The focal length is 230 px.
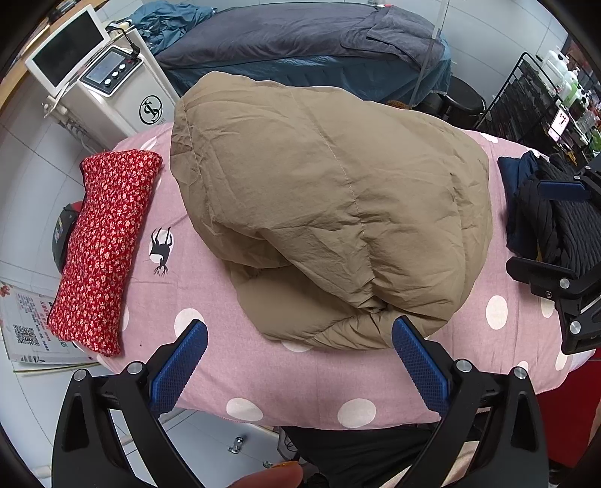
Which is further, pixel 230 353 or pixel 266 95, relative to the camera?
pixel 230 353

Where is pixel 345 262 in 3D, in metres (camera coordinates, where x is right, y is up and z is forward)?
(0.030, -0.006, 0.160)

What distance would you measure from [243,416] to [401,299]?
33.5cm

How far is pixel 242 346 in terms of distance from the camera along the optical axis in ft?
1.11

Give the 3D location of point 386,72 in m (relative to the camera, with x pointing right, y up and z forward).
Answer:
(0.310, 0.661, 0.603)

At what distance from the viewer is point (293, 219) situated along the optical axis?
0.492 feet

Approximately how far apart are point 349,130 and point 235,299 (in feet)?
0.98

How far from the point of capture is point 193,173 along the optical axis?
187mm

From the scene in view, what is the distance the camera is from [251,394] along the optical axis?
31.8 centimetres

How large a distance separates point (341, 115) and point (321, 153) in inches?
1.82

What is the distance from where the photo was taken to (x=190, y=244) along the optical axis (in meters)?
0.39

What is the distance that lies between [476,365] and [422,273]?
33.0cm

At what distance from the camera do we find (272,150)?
0.474ft

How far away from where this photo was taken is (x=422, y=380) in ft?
0.24

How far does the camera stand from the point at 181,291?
369 millimetres

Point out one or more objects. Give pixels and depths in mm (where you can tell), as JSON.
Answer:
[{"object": "pink polka-dot bed", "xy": [286, 379], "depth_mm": 321}, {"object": "black wire rack", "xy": [533, 105]}, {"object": "white machine", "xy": [109, 90]}, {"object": "red floral pillow", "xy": [103, 244], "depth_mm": 322}, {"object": "grey-blue bed", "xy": [301, 41]}]

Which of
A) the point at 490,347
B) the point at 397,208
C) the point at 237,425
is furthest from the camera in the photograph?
the point at 237,425

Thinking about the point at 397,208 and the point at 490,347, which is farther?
the point at 490,347
